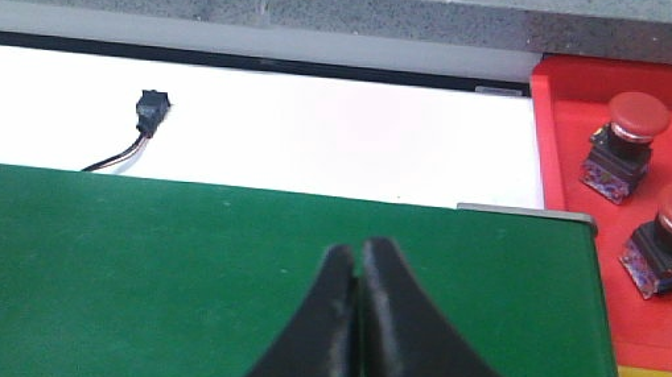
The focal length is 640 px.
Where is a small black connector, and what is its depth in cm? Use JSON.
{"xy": [153, 103], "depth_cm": 49.6}
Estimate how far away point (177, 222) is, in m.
0.35
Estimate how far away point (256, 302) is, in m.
0.32
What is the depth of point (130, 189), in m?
0.37
